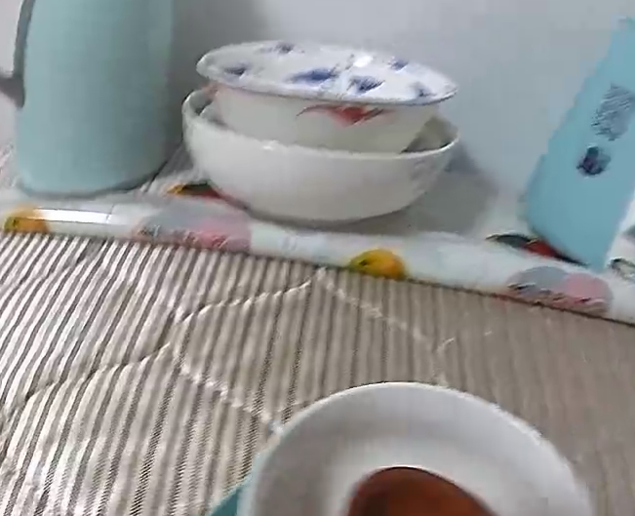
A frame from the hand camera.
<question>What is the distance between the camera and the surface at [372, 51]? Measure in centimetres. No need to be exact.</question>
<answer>roughly 50 centimetres</answer>
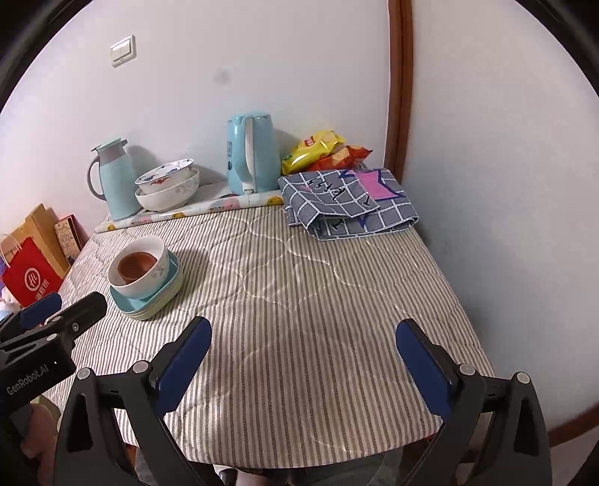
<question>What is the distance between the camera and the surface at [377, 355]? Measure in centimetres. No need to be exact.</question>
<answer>roughly 27 centimetres</answer>
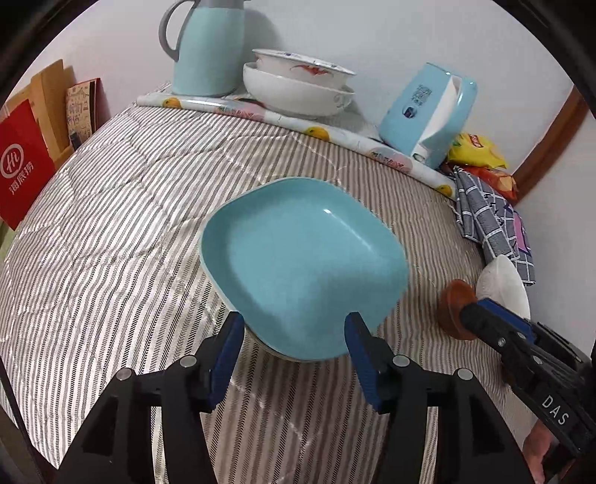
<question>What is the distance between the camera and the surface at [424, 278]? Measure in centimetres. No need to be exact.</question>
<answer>roughly 23 centimetres</answer>
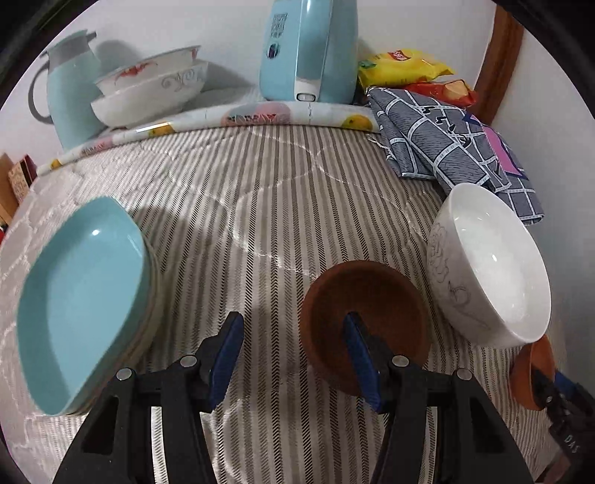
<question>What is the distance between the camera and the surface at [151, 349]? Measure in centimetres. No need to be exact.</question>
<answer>roughly 11 centimetres</answer>
